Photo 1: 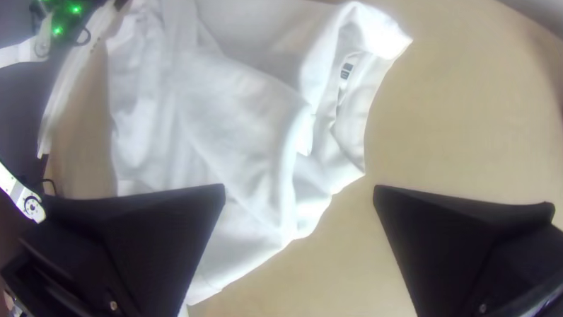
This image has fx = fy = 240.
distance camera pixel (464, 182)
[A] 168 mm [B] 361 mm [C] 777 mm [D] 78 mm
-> [A] 168 mm
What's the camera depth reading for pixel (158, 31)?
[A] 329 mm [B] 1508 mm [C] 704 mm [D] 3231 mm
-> [A] 329 mm
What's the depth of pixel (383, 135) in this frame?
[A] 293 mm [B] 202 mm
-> [B] 202 mm
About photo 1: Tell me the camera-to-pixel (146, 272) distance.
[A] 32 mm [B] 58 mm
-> [B] 58 mm
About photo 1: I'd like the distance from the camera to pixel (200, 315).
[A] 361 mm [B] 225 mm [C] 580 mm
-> [B] 225 mm
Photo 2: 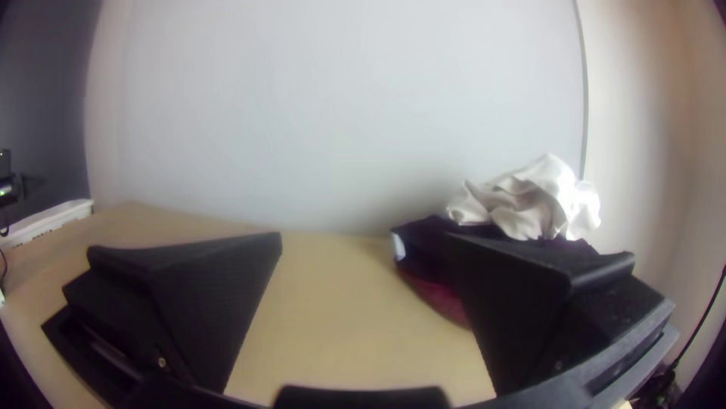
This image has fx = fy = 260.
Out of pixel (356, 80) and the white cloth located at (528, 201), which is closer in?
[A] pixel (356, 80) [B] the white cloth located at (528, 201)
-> [B] the white cloth located at (528, 201)
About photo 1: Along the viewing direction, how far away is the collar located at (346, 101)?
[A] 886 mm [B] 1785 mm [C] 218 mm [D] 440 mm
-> [C] 218 mm
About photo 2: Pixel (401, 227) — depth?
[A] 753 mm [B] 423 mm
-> [B] 423 mm
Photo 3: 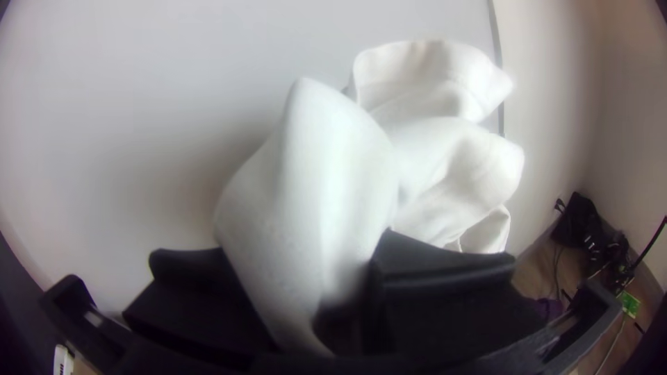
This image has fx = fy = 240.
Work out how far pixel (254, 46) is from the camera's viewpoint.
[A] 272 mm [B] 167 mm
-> [A] 272 mm
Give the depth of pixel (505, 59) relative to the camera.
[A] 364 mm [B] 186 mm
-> [A] 364 mm
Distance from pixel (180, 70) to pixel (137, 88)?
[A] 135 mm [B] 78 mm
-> [B] 78 mm
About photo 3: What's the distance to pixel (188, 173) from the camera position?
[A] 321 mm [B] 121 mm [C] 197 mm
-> [A] 321 mm
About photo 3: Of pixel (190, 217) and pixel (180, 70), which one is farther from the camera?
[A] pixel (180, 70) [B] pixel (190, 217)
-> [B] pixel (190, 217)
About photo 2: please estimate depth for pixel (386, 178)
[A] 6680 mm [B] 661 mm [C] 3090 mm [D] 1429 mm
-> [B] 661 mm
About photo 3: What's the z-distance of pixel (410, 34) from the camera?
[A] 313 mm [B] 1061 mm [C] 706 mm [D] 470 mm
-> [A] 313 mm
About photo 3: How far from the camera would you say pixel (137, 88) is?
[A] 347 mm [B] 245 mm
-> [B] 245 mm
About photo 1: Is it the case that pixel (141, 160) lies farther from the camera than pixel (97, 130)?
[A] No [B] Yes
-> [A] No
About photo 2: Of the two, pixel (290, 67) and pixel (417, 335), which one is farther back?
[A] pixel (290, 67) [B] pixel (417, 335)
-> [A] pixel (290, 67)
